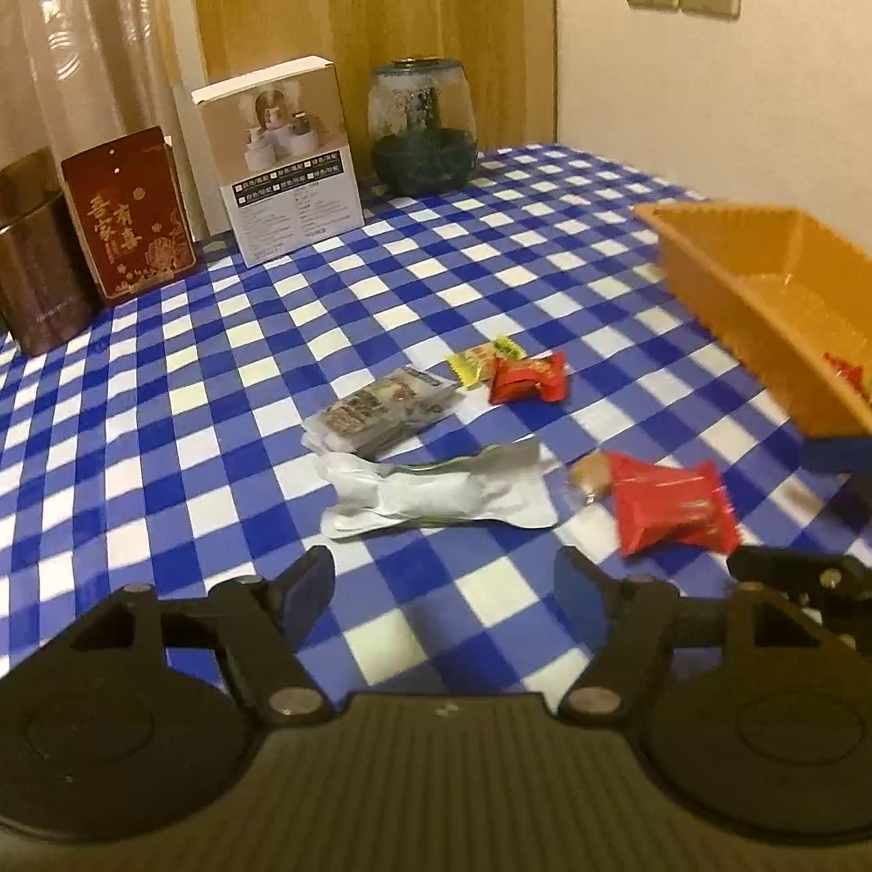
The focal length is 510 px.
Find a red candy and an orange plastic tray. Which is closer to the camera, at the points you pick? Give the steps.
Red candy: at (536, 376), depth ≈ 29.1 cm
Orange plastic tray: at (772, 282), depth ≈ 38.8 cm
Compare the depths: 29.1 < 38.8
Closer: red candy
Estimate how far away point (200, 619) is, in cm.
7.8
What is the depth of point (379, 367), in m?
0.335
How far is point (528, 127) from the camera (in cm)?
67.6
